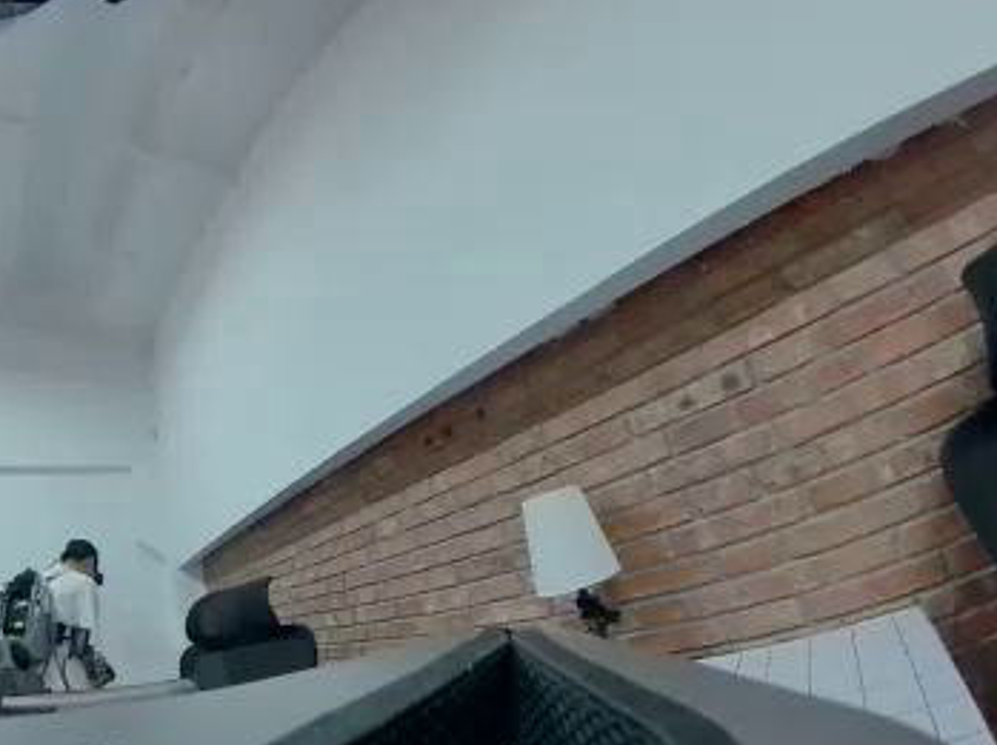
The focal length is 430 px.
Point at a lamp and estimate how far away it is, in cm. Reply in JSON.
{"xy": [569, 552], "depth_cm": 71.9}
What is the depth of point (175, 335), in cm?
251.0
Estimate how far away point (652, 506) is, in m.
0.79
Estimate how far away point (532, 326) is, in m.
0.81
